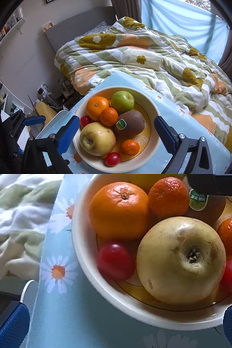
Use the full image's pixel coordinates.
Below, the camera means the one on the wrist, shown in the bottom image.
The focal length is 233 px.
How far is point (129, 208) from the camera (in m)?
0.193
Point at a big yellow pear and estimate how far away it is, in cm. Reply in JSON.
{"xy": [181, 259], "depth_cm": 15.4}
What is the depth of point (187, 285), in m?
0.155
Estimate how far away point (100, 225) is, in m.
0.198
